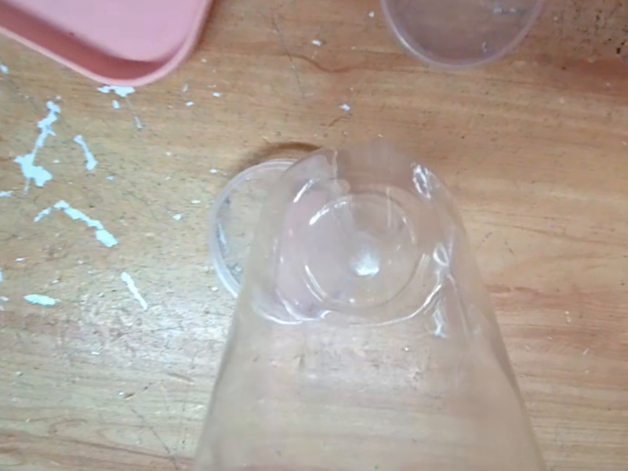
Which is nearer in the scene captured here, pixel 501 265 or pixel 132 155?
pixel 501 265

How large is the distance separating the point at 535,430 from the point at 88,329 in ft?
0.712

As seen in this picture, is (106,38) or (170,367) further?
(170,367)

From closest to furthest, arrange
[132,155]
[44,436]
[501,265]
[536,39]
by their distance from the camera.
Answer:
[536,39] < [501,265] < [132,155] < [44,436]

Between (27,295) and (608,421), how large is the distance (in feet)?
0.918

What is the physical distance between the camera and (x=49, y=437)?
0.288m

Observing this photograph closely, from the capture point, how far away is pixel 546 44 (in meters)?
0.202

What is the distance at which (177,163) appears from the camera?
9.57 inches

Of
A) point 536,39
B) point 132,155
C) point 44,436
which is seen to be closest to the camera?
point 536,39

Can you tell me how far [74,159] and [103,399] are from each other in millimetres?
110

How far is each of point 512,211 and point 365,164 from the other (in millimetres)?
66

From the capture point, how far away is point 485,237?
0.223m

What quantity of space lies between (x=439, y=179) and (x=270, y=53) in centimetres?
8.7

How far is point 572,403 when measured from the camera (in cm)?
23.1

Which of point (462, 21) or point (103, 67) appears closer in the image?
point (462, 21)

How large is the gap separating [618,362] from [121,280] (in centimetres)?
23.2

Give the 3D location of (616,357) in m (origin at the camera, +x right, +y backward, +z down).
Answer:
(0.137, -0.223, 0.051)

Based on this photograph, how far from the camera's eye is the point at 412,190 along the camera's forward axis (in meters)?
0.223

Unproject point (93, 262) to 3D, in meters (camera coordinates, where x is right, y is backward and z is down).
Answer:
(-0.101, -0.262, 0.012)

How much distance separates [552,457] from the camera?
0.239 meters

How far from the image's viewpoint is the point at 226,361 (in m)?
0.252

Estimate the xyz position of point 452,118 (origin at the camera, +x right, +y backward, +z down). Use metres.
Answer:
(0.059, -0.215, -0.046)

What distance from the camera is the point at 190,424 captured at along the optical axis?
271 millimetres
